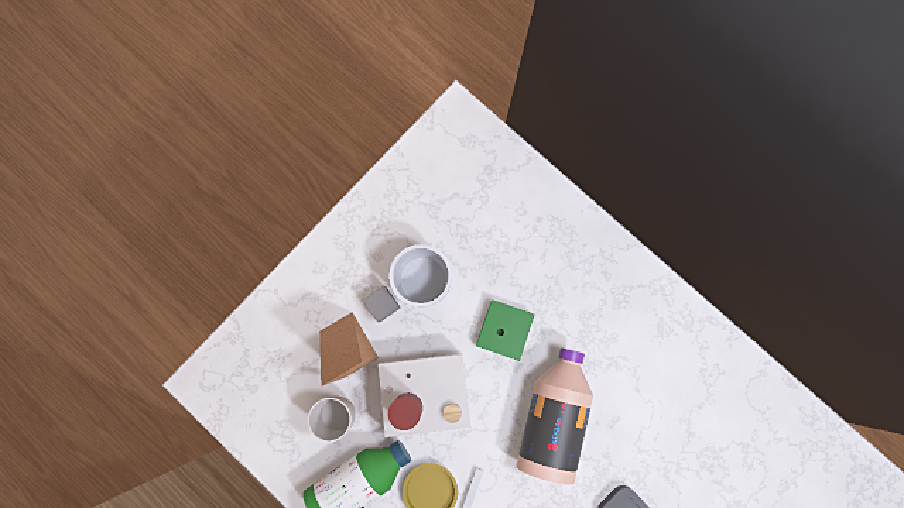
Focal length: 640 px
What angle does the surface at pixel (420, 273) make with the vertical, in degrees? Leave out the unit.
90
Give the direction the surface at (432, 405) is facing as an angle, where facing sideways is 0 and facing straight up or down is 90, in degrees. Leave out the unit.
90
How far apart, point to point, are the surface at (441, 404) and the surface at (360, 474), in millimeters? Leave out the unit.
122
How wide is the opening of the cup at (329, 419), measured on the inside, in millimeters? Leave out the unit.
47
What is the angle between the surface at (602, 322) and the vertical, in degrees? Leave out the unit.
90
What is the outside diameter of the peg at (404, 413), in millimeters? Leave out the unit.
36
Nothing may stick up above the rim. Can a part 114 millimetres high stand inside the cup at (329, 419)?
no
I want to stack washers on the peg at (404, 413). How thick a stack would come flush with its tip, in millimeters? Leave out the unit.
58
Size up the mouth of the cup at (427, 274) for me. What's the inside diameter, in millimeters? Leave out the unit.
66
